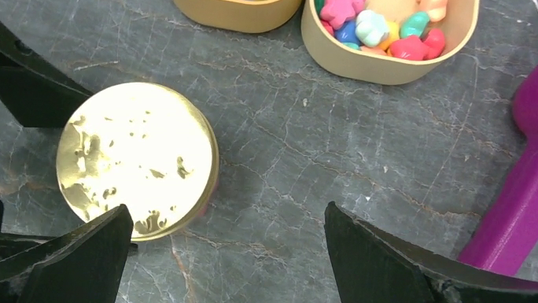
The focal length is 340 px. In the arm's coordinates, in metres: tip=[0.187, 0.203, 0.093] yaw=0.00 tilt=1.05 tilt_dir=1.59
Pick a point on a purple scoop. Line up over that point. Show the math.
Purple scoop: at (514, 223)
Where the gripper would land: (232, 218)
Offset right in the picture ≈ 0.166 m
Offset up in the picture ≈ -0.004 m
Picture right, in the arm's axes = (cos(yaw), sin(yaw)) = (cos(0.00), sin(0.00)) = (1.000, 0.000)
Picture up, in the arm's axes = (-sin(yaw), cos(yaw)) = (0.000, 1.000)
Move = offset right * picture right + offset up * picture up = 0.166 * (1.000, 0.000) + (-0.004) * (0.000, 1.000) = (0.166, -0.004) m
Target = tip + move = (0.187, 0.203) + (0.166, -0.004) = (0.353, 0.199) m
Length of the move = sqrt(0.166^2 + (-0.004)^2) = 0.166 m
Lined up before the move (within 0.02 m)? 0.166 >= 0.02, so no
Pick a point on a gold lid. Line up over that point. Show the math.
Gold lid: at (138, 149)
Where the gripper would land: (232, 218)
Offset right in the picture ≈ -0.045 m
Offset up in the picture ≈ 0.032 m
Picture right, in the arm's axes = (cos(yaw), sin(yaw)) = (cos(0.00), sin(0.00)) = (1.000, 0.000)
Picture up, in the arm's axes = (-sin(yaw), cos(yaw)) = (0.000, 1.000)
Move = offset right * picture right + offset up * picture up = -0.045 * (1.000, 0.000) + 0.032 * (0.000, 1.000) = (-0.045, 0.032) m
Target = tip + move = (0.187, 0.203) + (-0.045, 0.032) = (0.142, 0.235) m
Length of the move = sqrt((-0.045)^2 + 0.032^2) = 0.055 m
Lined up before the move (within 0.02 m)? 0.055 >= 0.02, so no
